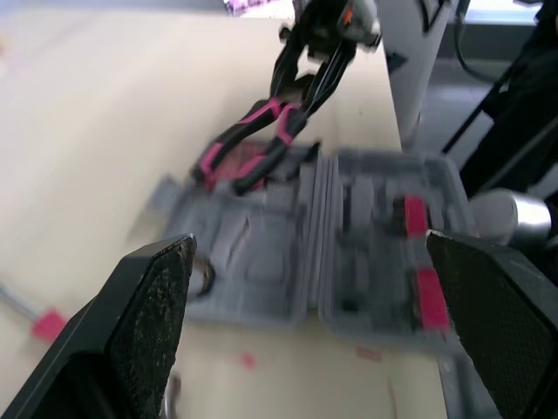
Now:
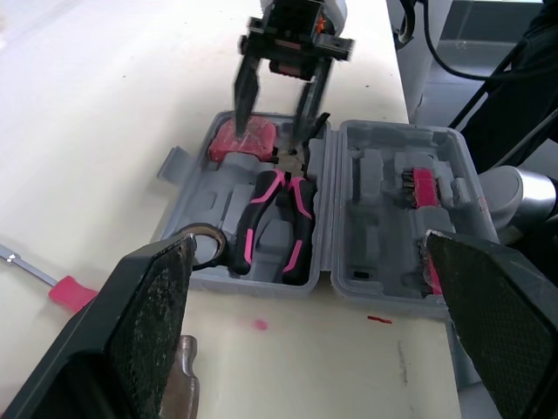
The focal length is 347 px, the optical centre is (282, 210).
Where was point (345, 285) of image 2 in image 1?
[333, 318]
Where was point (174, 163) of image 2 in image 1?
[164, 190]
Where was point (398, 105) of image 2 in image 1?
[390, 130]
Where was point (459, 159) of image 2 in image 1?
[451, 187]
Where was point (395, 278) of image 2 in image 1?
[385, 310]
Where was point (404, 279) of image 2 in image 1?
[393, 313]
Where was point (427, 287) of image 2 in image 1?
[417, 322]
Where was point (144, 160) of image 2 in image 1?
[135, 187]
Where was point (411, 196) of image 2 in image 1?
[402, 225]
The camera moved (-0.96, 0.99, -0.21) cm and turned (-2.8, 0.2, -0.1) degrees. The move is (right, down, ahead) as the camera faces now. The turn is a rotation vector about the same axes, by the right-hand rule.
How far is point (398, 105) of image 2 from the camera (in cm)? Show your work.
Match in image 1: (390, 130)
Lens distortion: small
Corrected for the turn = (390, 130) rotated by (2.8, -0.2, 0.1) degrees = (390, 112)
Parallax in x = 390 - 398 = -8 px, too small to triangulate
Depth ~ 39.6 cm
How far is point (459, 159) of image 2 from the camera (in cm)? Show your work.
Match in image 1: (451, 187)
Lens distortion: small
Corrected for the turn = (451, 187) rotated by (2.8, -0.2, 0.1) degrees = (450, 170)
Parallax in y = 170 - 159 = 11 px
Pixels from centre = 170 - 210 = -40 px
Depth = (focal length * move down - pixels from centre * move ahead) / parallax = (347 * 0.99 - (-40) * (-0.21)) / 11 = (343.53 - 8.4) / 11 = 335.13 / 11 = 30.5 cm
